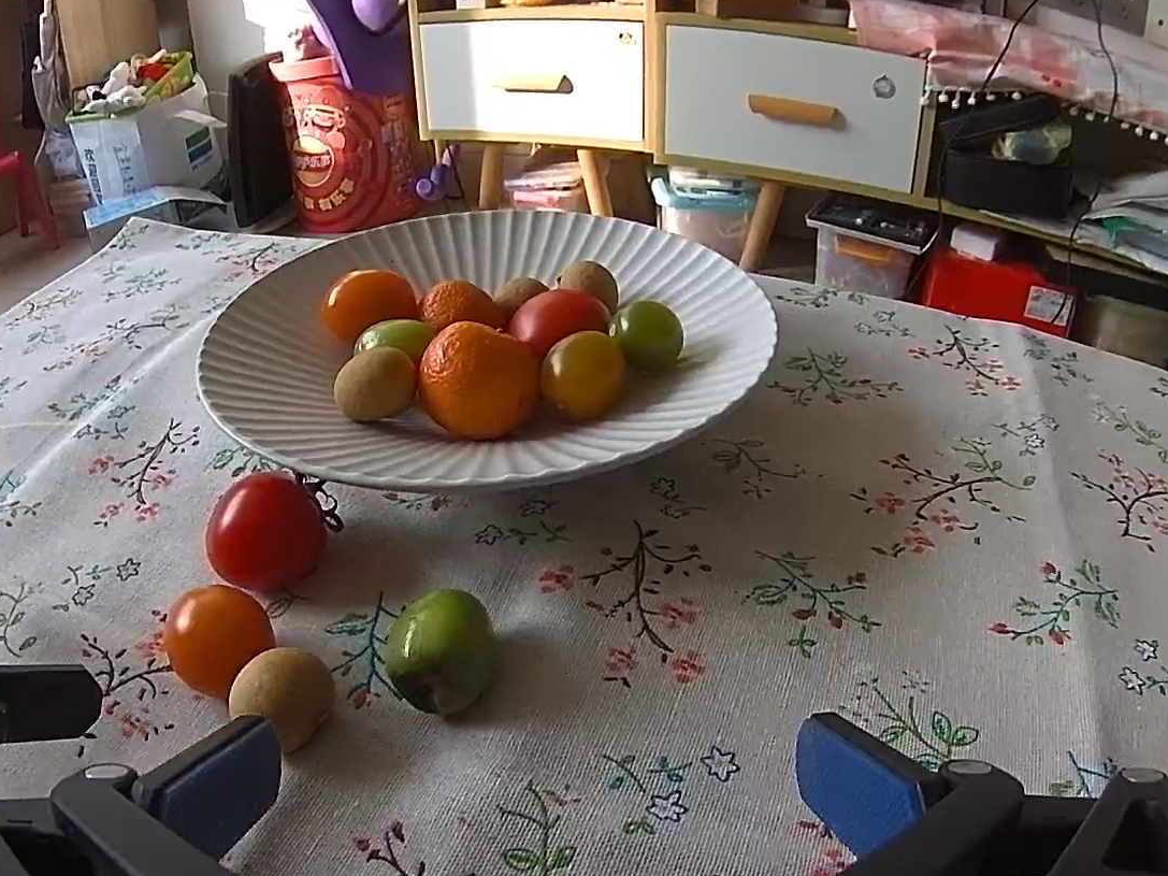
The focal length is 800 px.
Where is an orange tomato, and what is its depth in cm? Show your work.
Pixel: (368, 297)
Edge pixels: (321, 317), (410, 284)
Span in the image = sqrt((410 - 321)**2 + (317 - 284)**2) = 95 px
True span ~ 3.6 cm
Distance = focal length * true span / span in the image = 800 * 3.6 / 95 = 30.3 cm
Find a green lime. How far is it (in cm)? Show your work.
Pixel: (648, 330)
Edge pixels: (630, 303), (669, 365)
Span in the image = sqrt((669 - 630)**2 + (365 - 303)**2) = 73 px
True span ~ 2.5 cm
Distance = focal length * true span / span in the image = 800 * 2.5 / 73 = 27.4 cm
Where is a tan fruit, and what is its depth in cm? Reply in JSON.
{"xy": [284, 685], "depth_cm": 18.0}
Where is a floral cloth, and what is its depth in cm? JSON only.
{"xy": [1048, 558], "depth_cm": 21.9}
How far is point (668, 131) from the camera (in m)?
1.012
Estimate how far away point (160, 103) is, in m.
1.294
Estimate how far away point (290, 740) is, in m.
0.180
